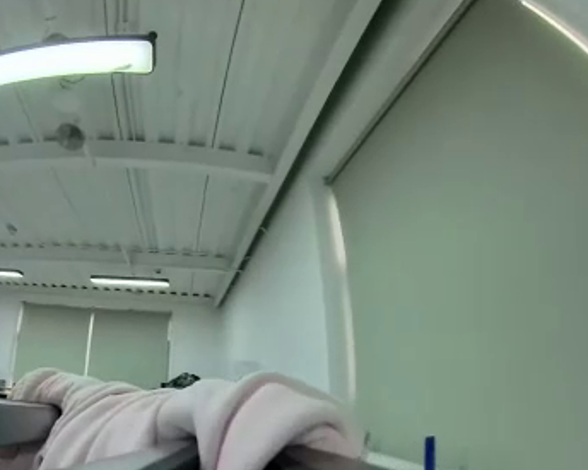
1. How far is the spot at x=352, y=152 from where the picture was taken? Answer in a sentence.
From where the picture was taken, the spot at x=352, y=152 is about 180.3 cm away.
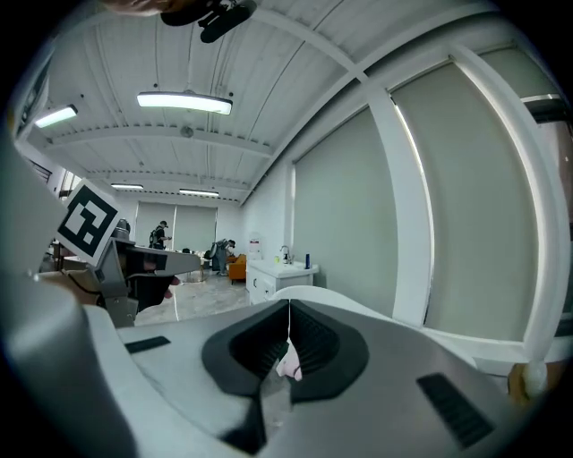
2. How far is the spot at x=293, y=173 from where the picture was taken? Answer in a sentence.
From where the picture was taken, the spot at x=293, y=173 is about 227.9 cm away.
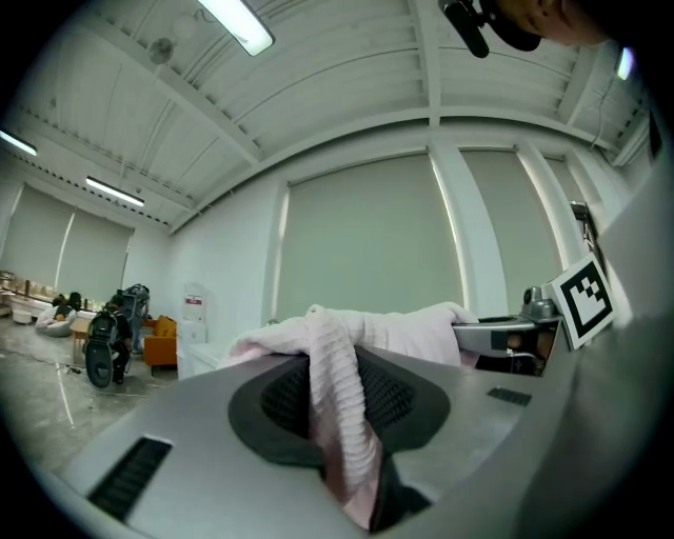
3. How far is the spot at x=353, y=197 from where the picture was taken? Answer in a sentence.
From where the picture was taken, the spot at x=353, y=197 is about 137.6 cm away.
